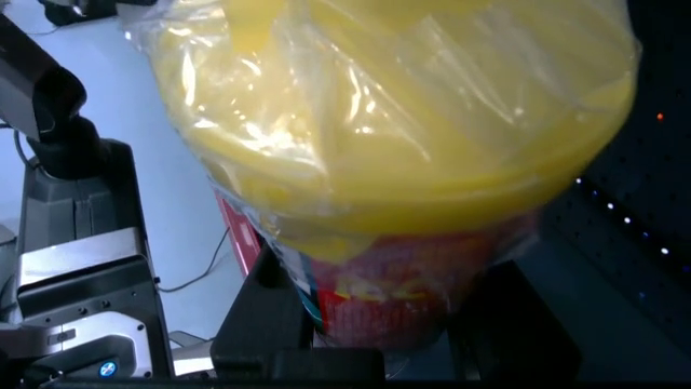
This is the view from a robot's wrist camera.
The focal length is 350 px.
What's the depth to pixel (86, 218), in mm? Roughly 516 mm.
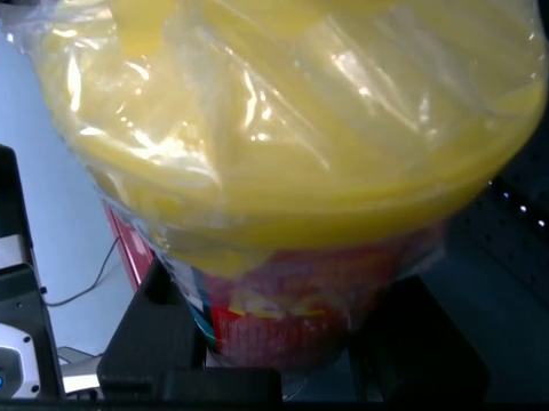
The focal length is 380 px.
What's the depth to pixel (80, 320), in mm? Roughly 1067 mm.
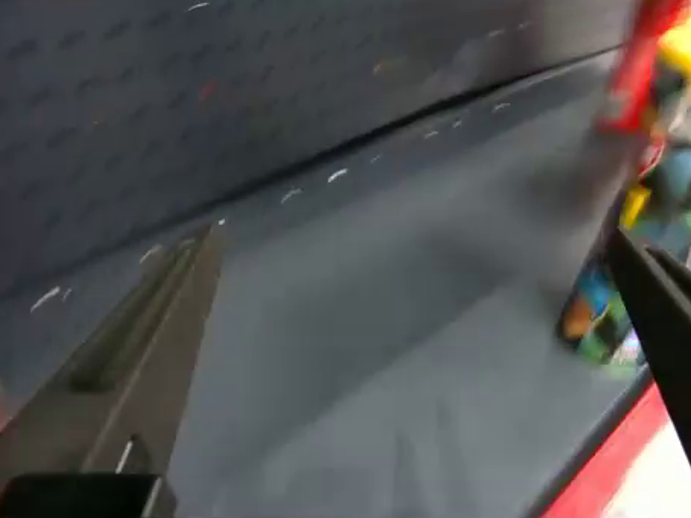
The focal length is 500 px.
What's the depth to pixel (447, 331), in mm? Roughly 348 mm.
